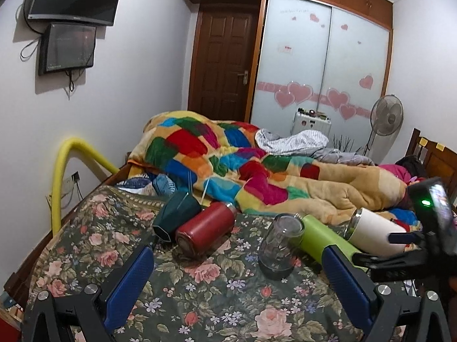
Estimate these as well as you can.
Dragging both straight at the camera, does the red bottle at pixel (198, 233) reach it before the yellow tube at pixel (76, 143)? Answer: yes
For the slowest grab of the yellow tube, should the gripper parked at the left or right edge of the picture be used? Answer: right
A curtain drawn across the picture starting from the left side would cover which first, the red bottle at pixel (198, 233) or the yellow tube? Answer: the yellow tube
